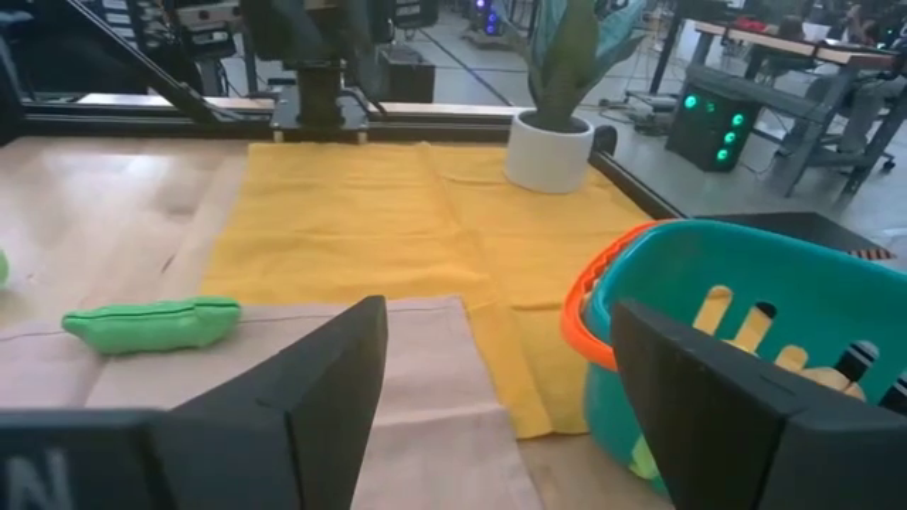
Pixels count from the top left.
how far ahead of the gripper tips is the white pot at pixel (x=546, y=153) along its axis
43.2 centimetres
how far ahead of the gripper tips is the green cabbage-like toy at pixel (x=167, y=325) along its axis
14.7 centimetres
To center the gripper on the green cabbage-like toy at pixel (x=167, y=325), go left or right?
Left
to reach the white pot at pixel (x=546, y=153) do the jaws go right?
Yes
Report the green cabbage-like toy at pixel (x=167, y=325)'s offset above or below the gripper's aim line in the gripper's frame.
Down by 8.2 centimetres
